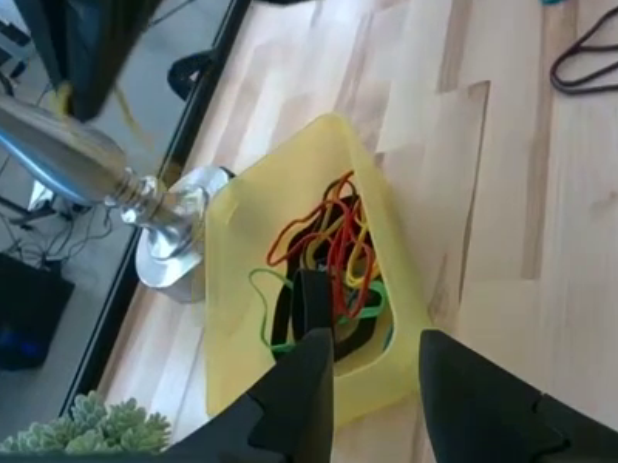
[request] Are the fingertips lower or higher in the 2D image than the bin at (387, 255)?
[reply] Lower
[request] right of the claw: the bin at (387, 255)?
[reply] Yes
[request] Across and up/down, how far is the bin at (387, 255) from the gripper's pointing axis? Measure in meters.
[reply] Right 0.018 metres, down 0.031 metres
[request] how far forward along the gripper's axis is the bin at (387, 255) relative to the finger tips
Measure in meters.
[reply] 0.155 metres
